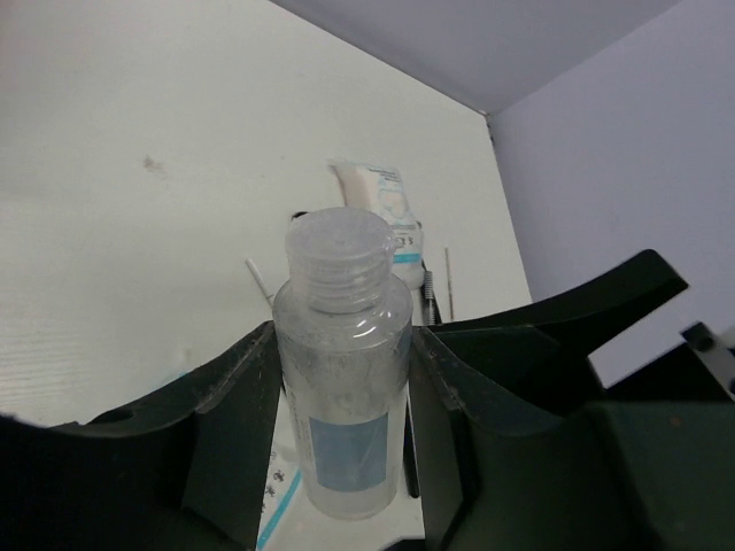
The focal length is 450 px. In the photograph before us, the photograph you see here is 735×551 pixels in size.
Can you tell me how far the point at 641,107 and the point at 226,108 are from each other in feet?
2.119

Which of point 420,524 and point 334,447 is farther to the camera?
point 420,524

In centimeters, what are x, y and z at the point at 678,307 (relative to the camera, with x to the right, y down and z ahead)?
(47.0, 3.6, 66.2)

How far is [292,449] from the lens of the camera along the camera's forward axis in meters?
0.382

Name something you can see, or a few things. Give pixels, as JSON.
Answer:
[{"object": "clear bottle", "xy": [345, 333]}]

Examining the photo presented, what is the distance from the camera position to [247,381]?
102 millimetres

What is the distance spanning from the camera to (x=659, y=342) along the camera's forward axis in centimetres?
67.7

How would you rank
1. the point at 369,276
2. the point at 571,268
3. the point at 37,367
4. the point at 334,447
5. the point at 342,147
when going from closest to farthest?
1. the point at 369,276
2. the point at 334,447
3. the point at 37,367
4. the point at 342,147
5. the point at 571,268

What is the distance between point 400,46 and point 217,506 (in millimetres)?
726

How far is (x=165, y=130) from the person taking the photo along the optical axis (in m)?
0.393

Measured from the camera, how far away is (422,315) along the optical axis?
0.551 meters

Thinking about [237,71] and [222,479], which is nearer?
[222,479]

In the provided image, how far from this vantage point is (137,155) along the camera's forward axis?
0.369m

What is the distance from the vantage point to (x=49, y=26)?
35.2 centimetres

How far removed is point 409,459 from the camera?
1.526ft

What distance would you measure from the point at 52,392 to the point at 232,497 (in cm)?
26.1

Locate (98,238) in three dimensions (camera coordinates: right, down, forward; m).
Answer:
(-0.197, -0.033, 0.330)

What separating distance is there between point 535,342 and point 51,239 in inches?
12.58
